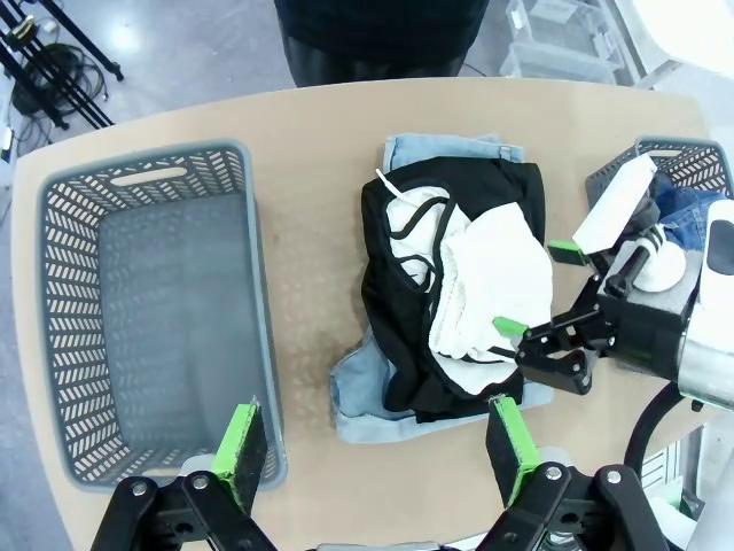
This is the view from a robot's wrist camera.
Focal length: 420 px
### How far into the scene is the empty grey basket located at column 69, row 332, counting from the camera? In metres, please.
Around 0.343 metres.

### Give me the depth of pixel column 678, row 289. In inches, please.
Around 7.6 inches.

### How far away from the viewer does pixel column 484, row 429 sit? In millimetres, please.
Around 464 millimetres.

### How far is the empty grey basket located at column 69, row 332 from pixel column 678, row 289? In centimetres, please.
Around 50.9 centimetres.

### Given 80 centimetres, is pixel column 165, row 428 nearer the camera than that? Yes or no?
Yes.

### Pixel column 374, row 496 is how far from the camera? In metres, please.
Around 0.441 metres.

